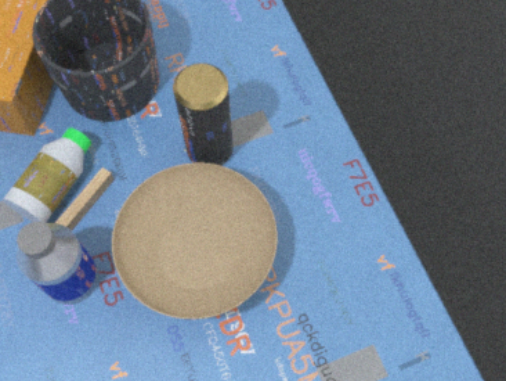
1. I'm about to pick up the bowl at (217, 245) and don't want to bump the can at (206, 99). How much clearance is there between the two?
0.016 m.
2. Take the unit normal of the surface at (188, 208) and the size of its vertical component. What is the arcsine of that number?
58°.
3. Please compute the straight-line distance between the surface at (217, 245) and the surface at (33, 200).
0.194 m.
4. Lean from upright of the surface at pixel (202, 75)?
90°.
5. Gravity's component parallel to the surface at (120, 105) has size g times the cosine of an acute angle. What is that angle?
3°.
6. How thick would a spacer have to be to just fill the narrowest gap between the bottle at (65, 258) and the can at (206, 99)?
0.150 m.
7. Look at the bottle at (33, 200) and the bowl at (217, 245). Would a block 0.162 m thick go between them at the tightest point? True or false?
False.
